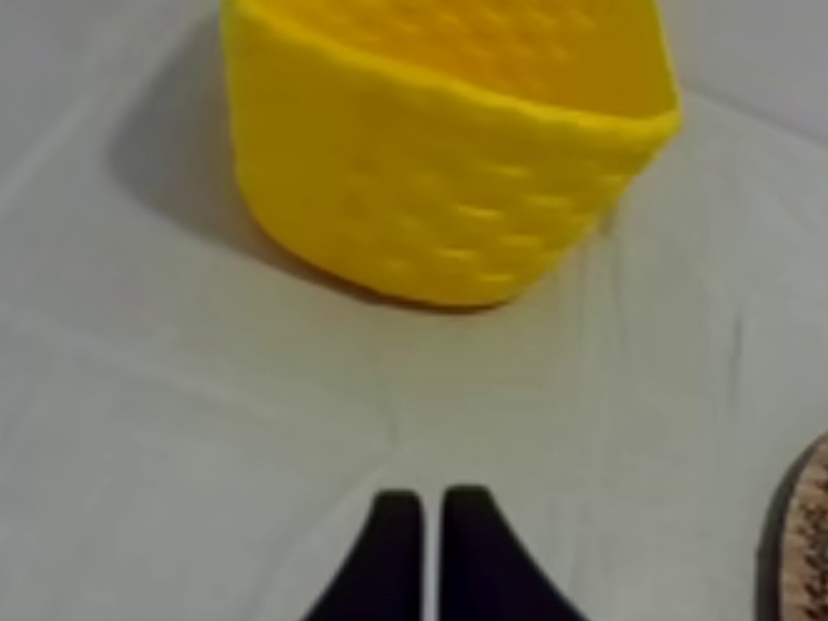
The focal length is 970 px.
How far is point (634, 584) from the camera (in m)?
0.35
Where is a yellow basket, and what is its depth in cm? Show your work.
Location: (457, 163)
Opposite edges: (222, 12), (632, 176)
Span in pixels = √((632 - 222)² + (176 - 12)²) = 442 px
Real span ≈ 17.5 cm
Distance from the camera = focal length × real span / span in pixels = 970 × 17.5 / 442 = 38.4 cm
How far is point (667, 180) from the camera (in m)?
0.59
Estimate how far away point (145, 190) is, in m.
0.45
